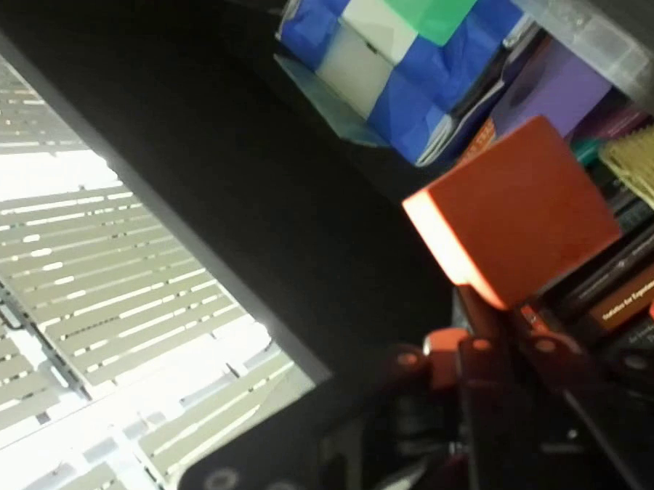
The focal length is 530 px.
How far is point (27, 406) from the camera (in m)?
2.869
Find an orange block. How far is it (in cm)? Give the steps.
Position in the image: (511, 216)
Edge pixels: (441, 265), (584, 172)
Apparent size = √((584 - 441)² + (265 - 172)²) = 171 px
Actual size ≈ 4.9 cm
Depth = focal length · actual size / apparent size = 530 · 4.9 / 171 = 15.2 cm
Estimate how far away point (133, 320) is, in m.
3.703
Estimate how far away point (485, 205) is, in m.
0.147
